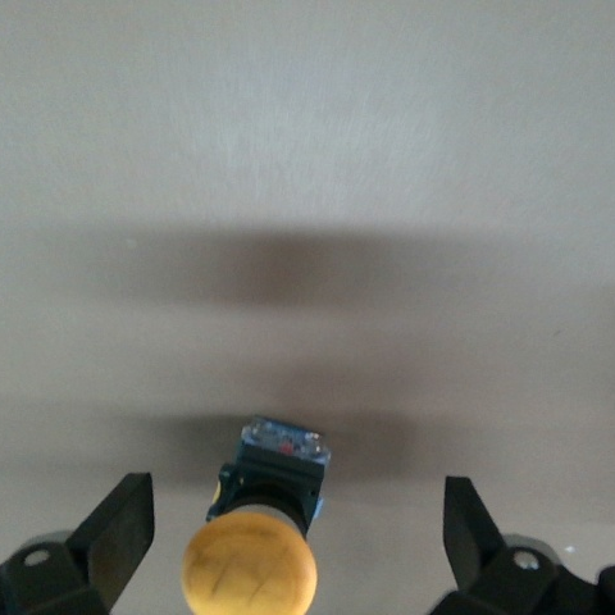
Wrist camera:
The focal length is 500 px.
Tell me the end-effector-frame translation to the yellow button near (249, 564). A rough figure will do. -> Reaching the yellow button near (249, 564) means the fingers travel 1 in to the left, 0 in down and 1 in back.
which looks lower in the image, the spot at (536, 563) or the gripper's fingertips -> The spot at (536, 563) is lower in the image.
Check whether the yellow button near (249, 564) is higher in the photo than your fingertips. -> No.
